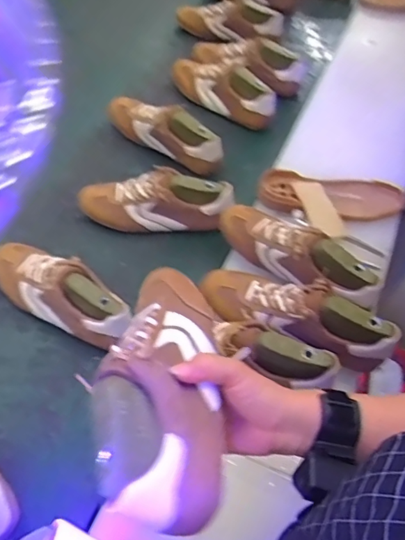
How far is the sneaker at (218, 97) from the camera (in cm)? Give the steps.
Edge pixels: (173, 63), (275, 111)
True span parallel to the image plane ≈ 25.2 cm
Apparent span = √((275 - 173)² + (111 - 63)²) = 113 px
Focal length ≈ 490 px
Distance = focal length × true span / apparent span = 490 × 25.2 / 113 = 109.3 cm
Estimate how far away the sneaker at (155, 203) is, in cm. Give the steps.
Edge pixels: (78, 202), (234, 197)
True span parallel to the image plane ≈ 28.3 cm
Apparent span = √((234 - 78)² + (202 - 197)²) = 156 px
Distance = focal length × true span / apparent span = 490 × 28.3 / 156 = 88.9 cm
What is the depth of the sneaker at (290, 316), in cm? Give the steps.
Edge pixels: (206, 275), (395, 348)
True span parallel to the image plane ≈ 28.3 cm
Apparent span = √((395 - 206)² + (348 - 275)²) = 203 px
Distance = focal length × true span / apparent span = 490 × 28.3 / 203 = 68.3 cm
